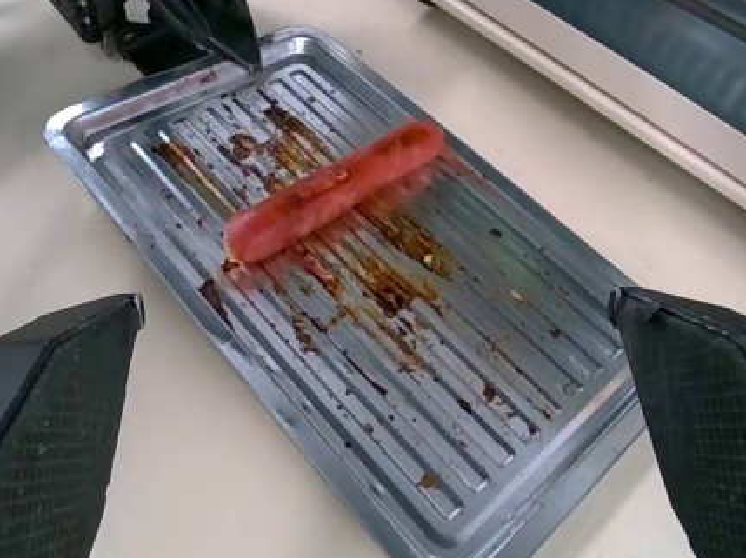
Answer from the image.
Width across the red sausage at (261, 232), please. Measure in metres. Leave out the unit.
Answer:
0.020
